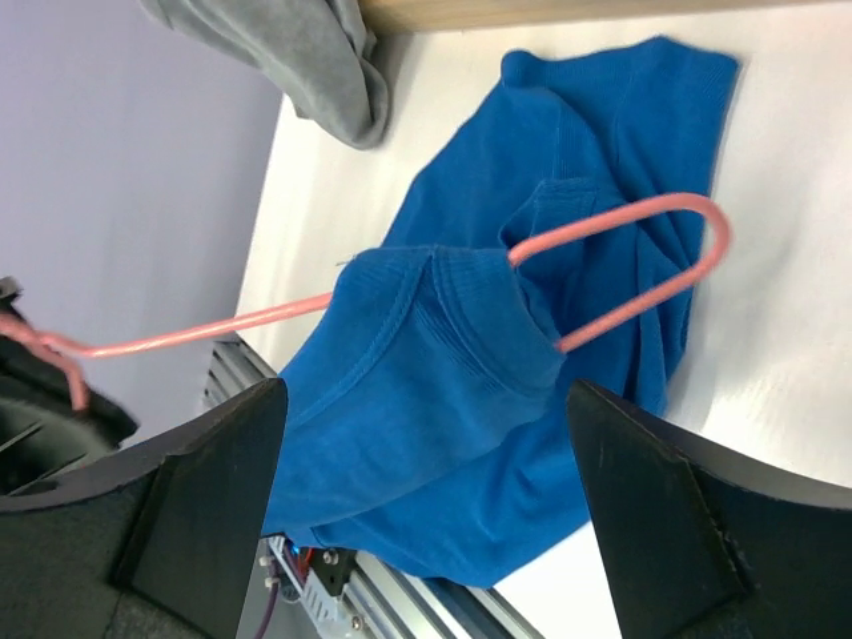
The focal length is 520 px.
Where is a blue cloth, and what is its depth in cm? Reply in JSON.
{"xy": [427, 458], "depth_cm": 23.0}
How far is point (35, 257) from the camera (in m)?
0.56
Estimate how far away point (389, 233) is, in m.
0.42
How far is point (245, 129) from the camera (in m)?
0.65
